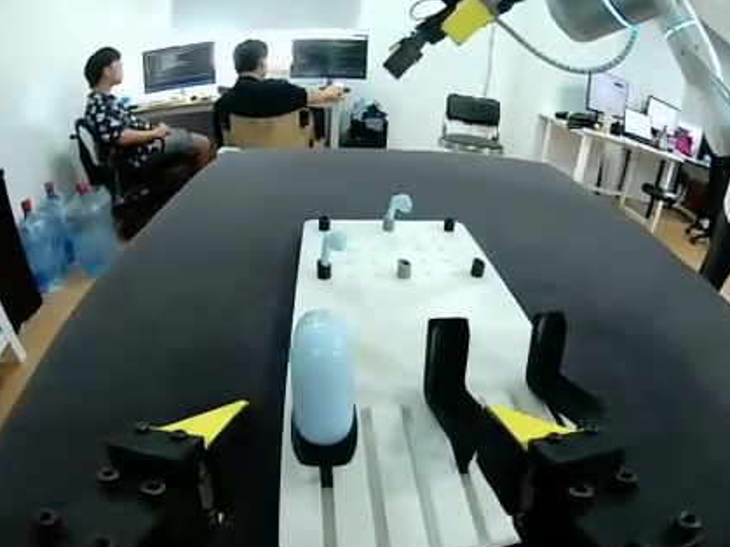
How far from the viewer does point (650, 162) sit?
2.706m

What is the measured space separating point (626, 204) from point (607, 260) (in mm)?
3452

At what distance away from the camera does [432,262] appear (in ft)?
0.984

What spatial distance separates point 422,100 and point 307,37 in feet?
3.284

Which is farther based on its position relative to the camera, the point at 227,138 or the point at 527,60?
the point at 527,60

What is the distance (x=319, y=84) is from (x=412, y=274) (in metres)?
2.543

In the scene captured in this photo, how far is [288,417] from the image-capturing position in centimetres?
16.7

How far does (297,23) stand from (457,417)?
9.410 feet

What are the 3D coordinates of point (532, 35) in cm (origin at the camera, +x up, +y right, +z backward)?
(183.1, 128.9, -217.8)

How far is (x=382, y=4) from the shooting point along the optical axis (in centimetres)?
218.2

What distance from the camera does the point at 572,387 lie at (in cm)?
15.8

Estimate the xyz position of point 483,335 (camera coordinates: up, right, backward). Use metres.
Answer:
(-0.039, 0.075, -0.223)

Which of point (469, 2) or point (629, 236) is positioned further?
point (629, 236)

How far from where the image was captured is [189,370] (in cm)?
19.6

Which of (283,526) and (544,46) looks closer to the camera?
(283,526)

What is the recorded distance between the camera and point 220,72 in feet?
7.712

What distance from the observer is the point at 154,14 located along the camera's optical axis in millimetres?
2004

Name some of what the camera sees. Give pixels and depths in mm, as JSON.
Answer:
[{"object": "case", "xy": [324, 375], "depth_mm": 128}]
